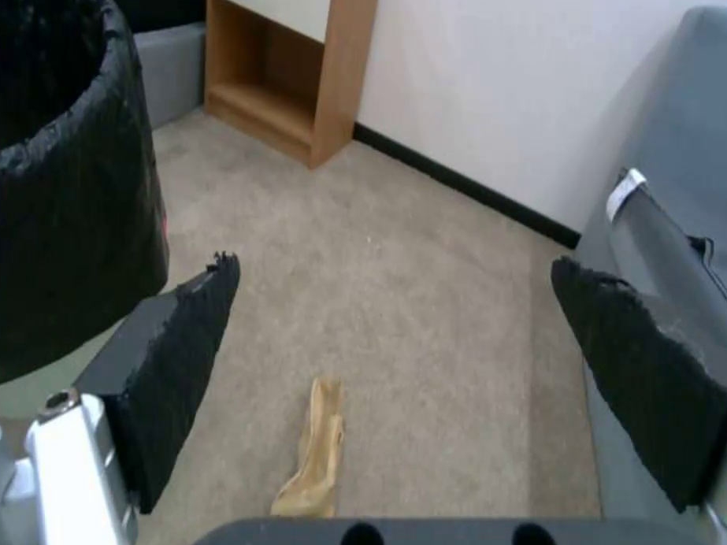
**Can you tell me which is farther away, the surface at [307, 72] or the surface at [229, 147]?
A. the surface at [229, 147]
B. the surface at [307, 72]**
B

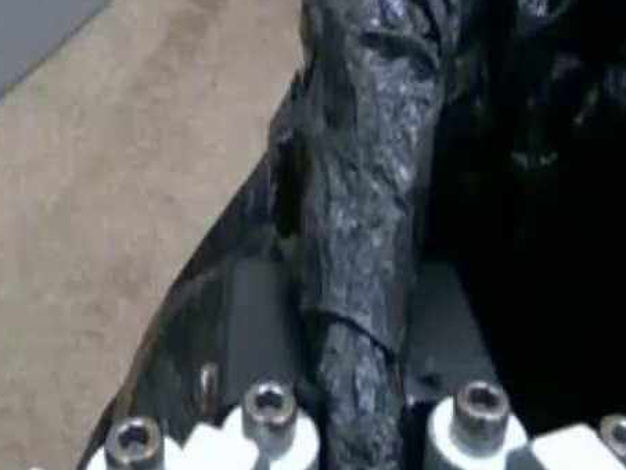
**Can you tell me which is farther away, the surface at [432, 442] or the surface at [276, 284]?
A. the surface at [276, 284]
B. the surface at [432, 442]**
A

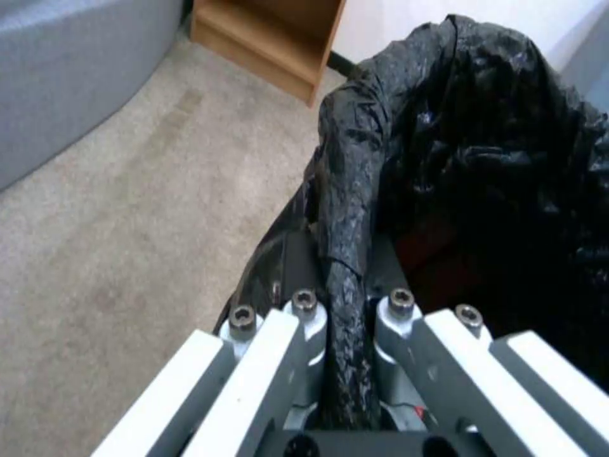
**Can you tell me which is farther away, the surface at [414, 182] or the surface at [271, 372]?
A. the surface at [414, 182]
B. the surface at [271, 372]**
A

